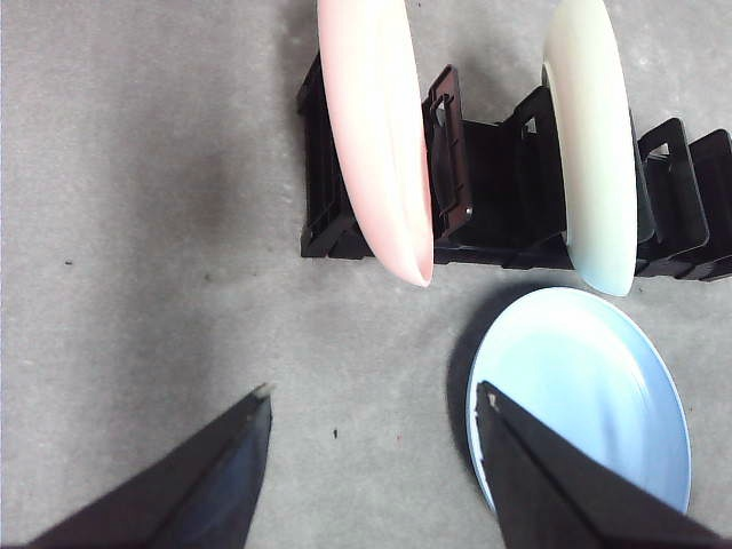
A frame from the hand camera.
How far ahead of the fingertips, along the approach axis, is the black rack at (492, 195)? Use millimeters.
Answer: 306 millimeters
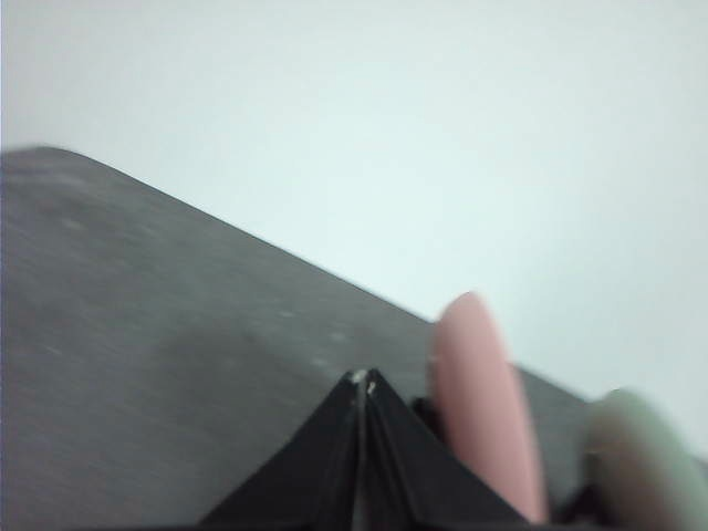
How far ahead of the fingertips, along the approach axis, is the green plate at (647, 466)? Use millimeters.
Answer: 139 millimeters
